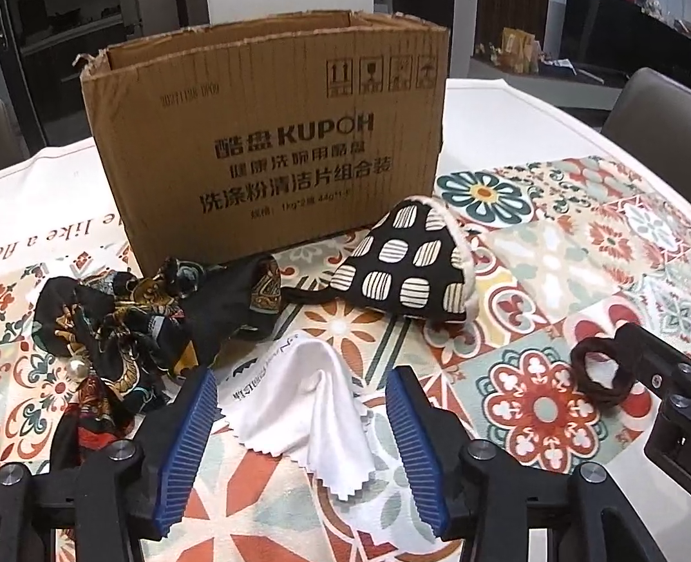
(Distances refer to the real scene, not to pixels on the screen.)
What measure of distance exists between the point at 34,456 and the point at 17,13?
3.871 meters

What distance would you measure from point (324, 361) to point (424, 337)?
0.234 ft

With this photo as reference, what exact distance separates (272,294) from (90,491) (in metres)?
0.165

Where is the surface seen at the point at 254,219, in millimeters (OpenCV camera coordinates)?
(-60, -41, 254)

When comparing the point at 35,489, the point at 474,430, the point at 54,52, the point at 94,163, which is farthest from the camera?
the point at 54,52

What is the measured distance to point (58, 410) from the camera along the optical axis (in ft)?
0.595

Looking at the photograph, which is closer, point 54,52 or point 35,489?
point 35,489

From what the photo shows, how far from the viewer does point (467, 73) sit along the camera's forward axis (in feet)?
7.772

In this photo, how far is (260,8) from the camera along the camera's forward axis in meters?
1.070

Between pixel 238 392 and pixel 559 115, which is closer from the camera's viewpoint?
pixel 238 392

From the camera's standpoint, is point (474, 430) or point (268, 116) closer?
point (474, 430)

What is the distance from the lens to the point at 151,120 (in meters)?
0.180

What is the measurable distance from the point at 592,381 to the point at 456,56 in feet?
9.278

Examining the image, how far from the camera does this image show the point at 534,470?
0.252 feet

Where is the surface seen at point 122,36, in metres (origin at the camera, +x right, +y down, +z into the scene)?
(-1.661, -1.896, 2.258)

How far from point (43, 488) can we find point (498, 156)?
1.527 feet

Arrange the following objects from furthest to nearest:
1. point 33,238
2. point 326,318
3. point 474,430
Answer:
point 33,238, point 326,318, point 474,430

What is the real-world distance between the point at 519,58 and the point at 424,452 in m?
2.587

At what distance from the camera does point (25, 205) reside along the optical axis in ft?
1.128

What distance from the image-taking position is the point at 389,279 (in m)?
0.226

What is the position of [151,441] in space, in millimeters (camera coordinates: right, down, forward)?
(-44, 37, 78)

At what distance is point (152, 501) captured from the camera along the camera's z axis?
2.46 inches

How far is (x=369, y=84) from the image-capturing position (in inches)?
8.73
